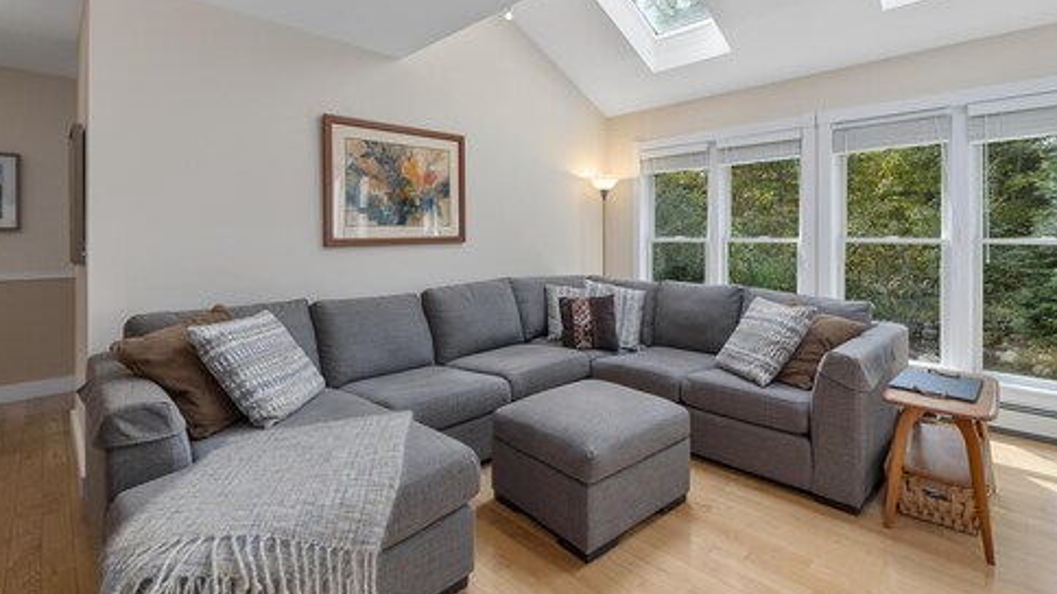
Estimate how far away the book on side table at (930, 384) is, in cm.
223.0
